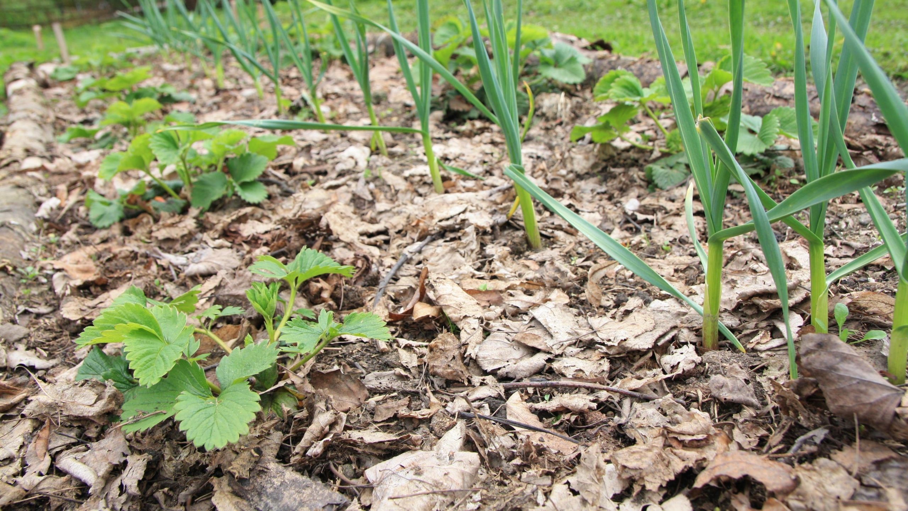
Question: Distance of the small stick on ground at (581, 386) from the lens? [mm] No need to be exact.
Answer: 372mm.

Question: Can you tell how far the serrated green leaf at (300, 267) is from the camera? [mm] No need to be exact.
Answer: 413mm.

Question: Compute the depth of the green weed sprout at (176, 355) in camera coordinates. [mm] No need to be exact.
Answer: 337mm.

